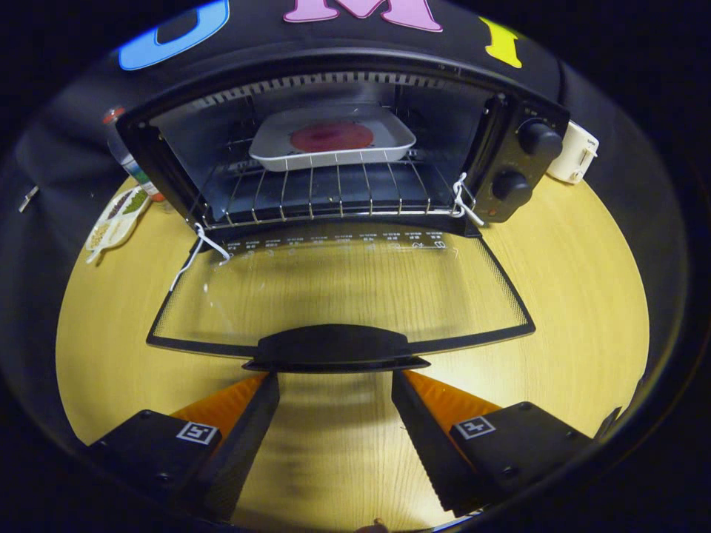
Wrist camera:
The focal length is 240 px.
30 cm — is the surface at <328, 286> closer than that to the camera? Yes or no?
Yes
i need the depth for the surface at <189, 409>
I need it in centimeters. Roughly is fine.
I'd estimate 7 cm.
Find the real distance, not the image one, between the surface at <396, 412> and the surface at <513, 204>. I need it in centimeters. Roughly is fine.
24 cm or so.
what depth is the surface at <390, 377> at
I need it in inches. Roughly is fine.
Looks like 6 in.
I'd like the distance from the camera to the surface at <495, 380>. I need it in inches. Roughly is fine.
Somewhere near 6 in.
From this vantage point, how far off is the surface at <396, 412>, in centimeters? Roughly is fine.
About 14 cm from the camera.
